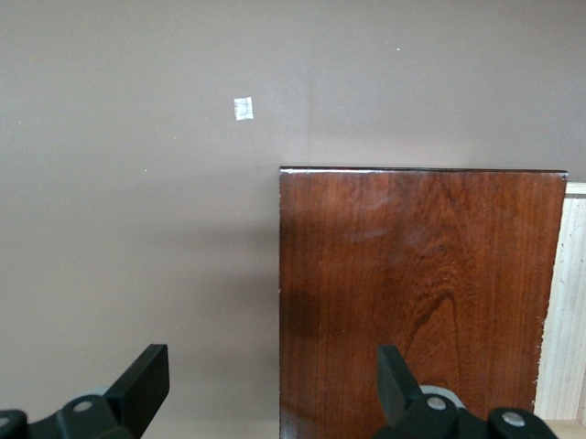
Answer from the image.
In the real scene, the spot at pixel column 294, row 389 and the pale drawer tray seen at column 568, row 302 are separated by 35.6 cm, point to point.
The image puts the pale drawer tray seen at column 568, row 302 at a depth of 43.5 cm.
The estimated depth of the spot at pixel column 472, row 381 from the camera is 34.8 cm.
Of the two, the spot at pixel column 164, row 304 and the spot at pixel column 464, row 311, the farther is the spot at pixel column 164, row 304.
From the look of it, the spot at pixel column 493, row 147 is 51.4 cm from the camera.
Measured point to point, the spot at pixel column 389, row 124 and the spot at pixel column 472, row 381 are 34.0 cm apart.
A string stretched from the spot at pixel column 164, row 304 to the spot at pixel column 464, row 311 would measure 42.5 cm.
